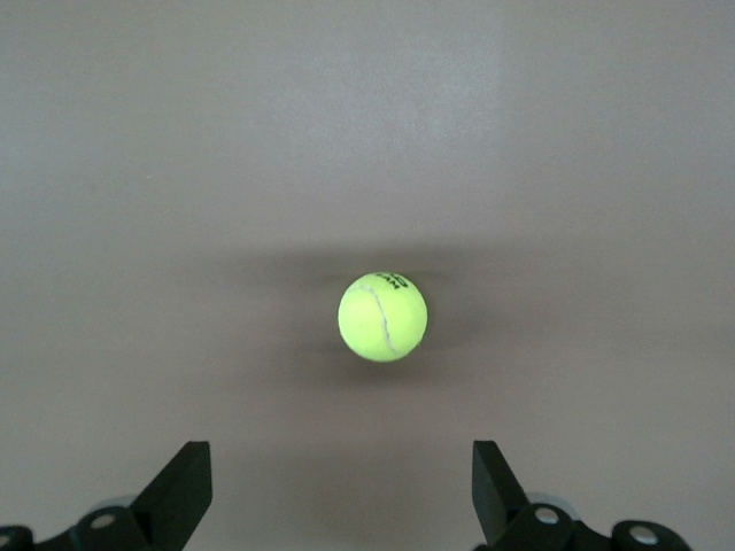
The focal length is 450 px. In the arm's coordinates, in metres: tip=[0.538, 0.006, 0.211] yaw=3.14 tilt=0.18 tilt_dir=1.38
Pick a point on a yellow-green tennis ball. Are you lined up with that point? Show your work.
Yellow-green tennis ball: at (381, 316)
Spot straight below the gripper: (363, 311)
Error right in the image ≈ 0.012 m
Error up in the image ≈ -0.003 m
Image right, in the arm's axes = (cos(yaw), sin(yaw)) = (cos(3.14), sin(3.14)) = (-1.000, 0.002)
Image up, in the arm's axes = (-sin(yaw), cos(yaw)) = (-0.002, -1.000)
Move = error right * image right + error up * image up = 0.012 * (-1.000, 0.002) + (-0.003) * (-0.002, -1.000) = (-0.012, 0.003) m
Target = tip + move = (0.538, 0.006) + (-0.012, 0.003) = (0.526, 0.009) m
Distance to move = sqrt((-0.012)^2 + 0.003^2) = 0.012 m
Lined up (within 0.02 m)? 0.012 < 0.02, so yes
